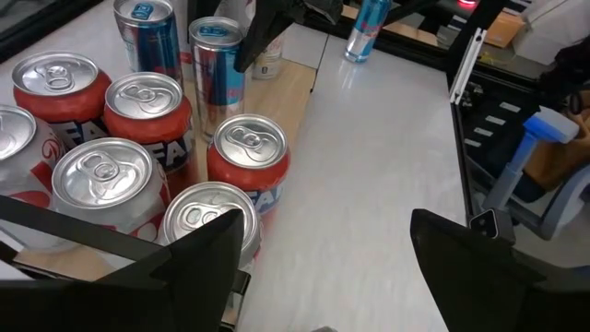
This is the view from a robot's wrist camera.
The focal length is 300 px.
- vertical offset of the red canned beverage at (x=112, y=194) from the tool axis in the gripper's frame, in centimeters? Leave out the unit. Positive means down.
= 2.1
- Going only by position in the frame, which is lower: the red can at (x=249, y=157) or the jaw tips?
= the jaw tips
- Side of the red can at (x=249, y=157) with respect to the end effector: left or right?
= left
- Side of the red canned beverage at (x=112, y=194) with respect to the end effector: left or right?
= left
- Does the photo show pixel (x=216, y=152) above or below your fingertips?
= above
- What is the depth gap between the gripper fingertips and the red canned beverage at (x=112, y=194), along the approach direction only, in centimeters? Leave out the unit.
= 6.9
